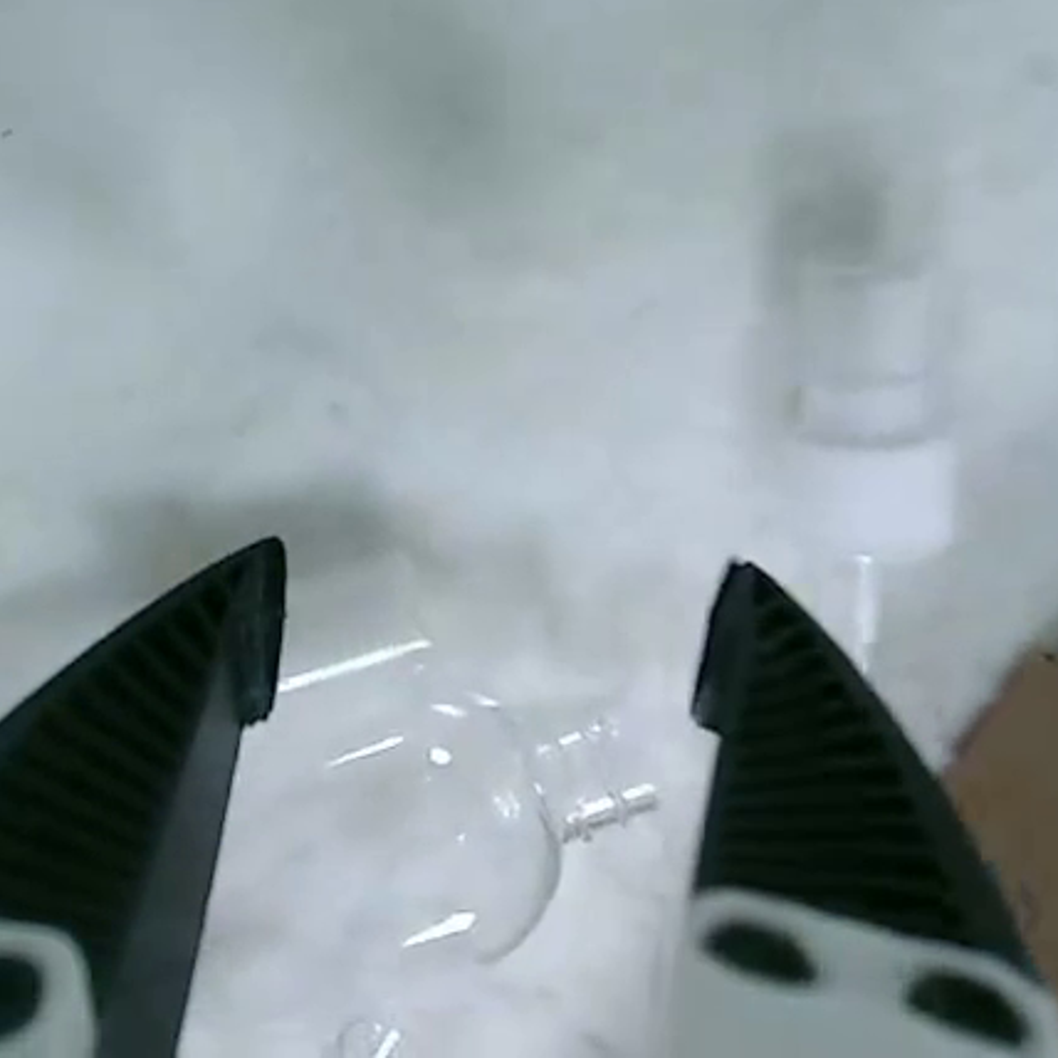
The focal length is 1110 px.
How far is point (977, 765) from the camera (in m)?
0.198
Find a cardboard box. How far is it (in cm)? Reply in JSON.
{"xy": [1044, 774], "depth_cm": 19.0}
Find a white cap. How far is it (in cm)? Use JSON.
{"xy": [883, 503], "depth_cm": 17.2}
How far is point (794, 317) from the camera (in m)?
0.162
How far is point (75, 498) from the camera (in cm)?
15.8
